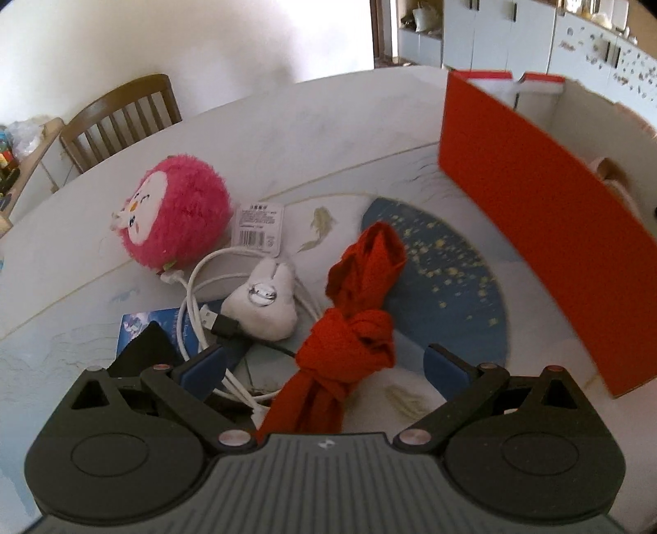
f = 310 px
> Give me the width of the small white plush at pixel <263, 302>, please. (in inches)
1.9 in, roughly.
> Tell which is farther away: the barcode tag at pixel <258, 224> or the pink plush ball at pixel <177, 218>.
It would be the barcode tag.
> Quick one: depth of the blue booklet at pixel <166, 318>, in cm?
19.3 cm.
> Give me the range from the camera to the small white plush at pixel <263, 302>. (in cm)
Its depth is about 19.3 cm.
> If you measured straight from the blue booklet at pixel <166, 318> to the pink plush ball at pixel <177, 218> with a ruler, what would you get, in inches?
Looks like 2.8 in.
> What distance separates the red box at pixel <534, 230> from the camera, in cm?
I'd say 19.1 cm.
